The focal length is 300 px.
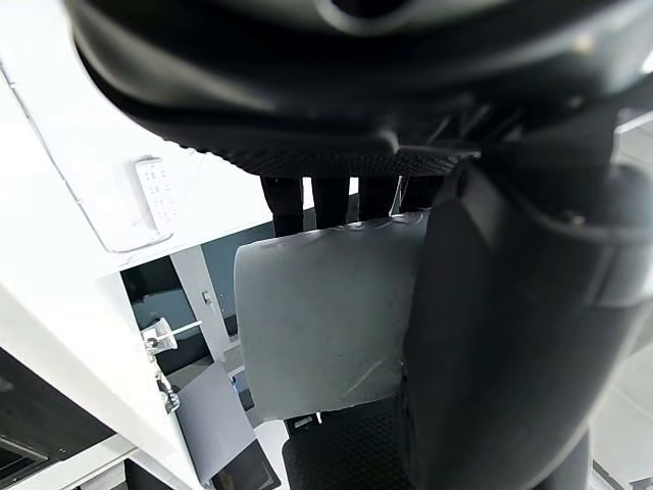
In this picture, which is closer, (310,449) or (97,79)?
(97,79)

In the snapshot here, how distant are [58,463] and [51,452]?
2.41 inches

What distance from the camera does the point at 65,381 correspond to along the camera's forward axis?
1.269 feet

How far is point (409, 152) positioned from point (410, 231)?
1.25 inches

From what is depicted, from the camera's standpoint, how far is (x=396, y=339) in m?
0.081

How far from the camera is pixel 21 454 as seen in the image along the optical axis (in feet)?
1.535

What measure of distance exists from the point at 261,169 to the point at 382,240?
0.122ft

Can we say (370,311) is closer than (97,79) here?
No

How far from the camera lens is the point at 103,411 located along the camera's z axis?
46.8 cm

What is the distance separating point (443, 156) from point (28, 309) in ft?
1.471

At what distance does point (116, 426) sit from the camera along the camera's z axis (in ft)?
1.680

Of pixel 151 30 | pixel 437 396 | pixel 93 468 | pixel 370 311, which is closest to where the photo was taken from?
pixel 151 30

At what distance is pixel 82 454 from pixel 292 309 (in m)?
0.724

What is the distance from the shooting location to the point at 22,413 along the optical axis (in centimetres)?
40.0

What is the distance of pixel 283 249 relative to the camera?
0.294 ft

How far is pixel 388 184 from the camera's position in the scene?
11.4 cm

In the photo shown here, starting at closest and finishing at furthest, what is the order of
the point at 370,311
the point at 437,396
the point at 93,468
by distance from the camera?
the point at 437,396 → the point at 370,311 → the point at 93,468

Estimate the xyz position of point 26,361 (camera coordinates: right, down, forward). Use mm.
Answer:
(-348, 114, 335)

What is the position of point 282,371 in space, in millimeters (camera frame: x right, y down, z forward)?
(-16, 31, 86)

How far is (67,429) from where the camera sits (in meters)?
0.462

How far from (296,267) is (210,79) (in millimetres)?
50

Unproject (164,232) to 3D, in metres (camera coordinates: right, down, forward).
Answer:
(-0.549, -0.085, 0.963)
